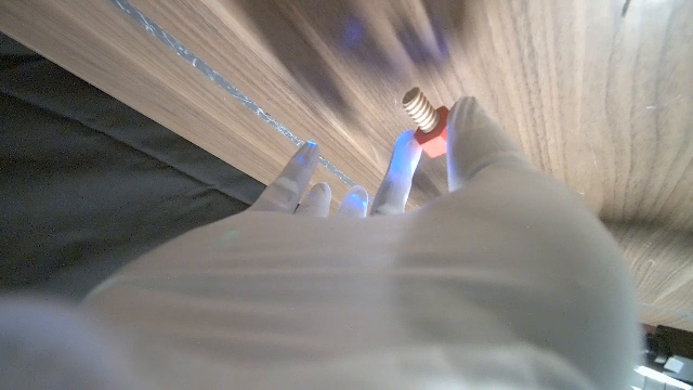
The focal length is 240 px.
1. Along the viewing direction, how far away is point column 139, row 18? No need to be exact. Reply in plain English.
Relative to the camera, point column 139, row 18 sits at a depth of 0.19 m.
2. need distance point column 139, row 18 to point column 481, row 86
No need to be exact. Reply in plain English.
Point column 139, row 18 and point column 481, row 86 are 0.26 m apart.
3. What's the extra depth of point column 69, row 300 beyond point column 231, row 116? No need to be exact. Reply in plain English.
The additional distance from the camera to point column 69, row 300, beyond point column 231, row 116, is 0.05 m.
4. Estimate how far from the lens point column 481, row 86 is. No need to be exact. Reply in plain English.
From the lens, point column 481, row 86 is about 0.15 m away.
